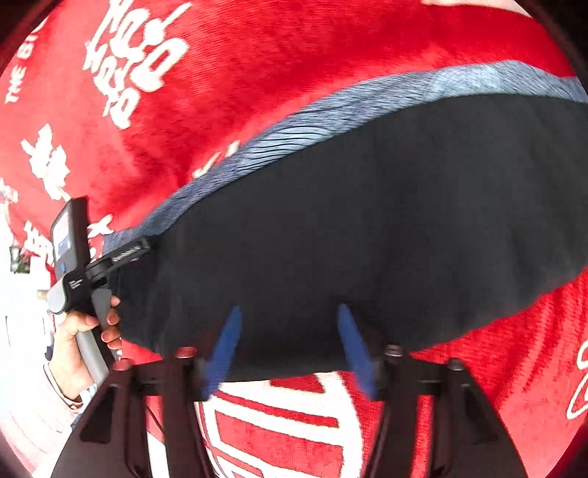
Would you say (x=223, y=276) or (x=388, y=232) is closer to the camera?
(x=388, y=232)

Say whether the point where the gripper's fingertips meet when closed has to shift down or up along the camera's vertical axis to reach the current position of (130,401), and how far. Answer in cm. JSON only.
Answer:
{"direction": "down", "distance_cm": 2.0}

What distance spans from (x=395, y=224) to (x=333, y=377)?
0.335 feet

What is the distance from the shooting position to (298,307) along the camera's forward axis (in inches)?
5.60

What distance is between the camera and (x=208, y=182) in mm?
205

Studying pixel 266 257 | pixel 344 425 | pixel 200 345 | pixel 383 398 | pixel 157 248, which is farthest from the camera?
pixel 157 248

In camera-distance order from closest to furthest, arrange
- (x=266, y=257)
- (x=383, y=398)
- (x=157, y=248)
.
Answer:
(x=383, y=398) < (x=266, y=257) < (x=157, y=248)

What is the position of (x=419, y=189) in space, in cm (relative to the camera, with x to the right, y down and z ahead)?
(8.2, -3.9, 12.3)

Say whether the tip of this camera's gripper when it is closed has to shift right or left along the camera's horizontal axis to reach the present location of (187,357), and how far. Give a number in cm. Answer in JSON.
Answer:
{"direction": "left", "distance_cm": 4.2}

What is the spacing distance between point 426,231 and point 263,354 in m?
0.132

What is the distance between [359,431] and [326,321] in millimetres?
80

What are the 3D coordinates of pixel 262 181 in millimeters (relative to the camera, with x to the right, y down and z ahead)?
(-23, -58, 182)

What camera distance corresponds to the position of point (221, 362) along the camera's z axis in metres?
0.088

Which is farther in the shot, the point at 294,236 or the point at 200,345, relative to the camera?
the point at 294,236

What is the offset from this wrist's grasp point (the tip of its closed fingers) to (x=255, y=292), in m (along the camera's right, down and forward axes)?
(-0.026, -0.007, 0.030)

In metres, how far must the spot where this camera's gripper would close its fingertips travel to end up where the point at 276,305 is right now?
0.023

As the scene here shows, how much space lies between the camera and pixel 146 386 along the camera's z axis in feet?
0.217

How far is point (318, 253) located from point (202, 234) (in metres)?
0.114

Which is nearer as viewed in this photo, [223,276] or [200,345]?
[200,345]

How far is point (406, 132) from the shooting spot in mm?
135

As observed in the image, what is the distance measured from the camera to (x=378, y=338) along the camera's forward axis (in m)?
0.086

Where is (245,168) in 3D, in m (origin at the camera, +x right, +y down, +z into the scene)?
(-0.039, -0.074, 0.189)

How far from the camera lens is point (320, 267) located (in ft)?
0.469

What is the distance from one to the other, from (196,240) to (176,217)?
0.050 m

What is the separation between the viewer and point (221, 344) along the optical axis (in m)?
0.091

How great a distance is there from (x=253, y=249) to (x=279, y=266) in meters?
0.027

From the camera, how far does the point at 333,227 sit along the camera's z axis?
0.146 metres
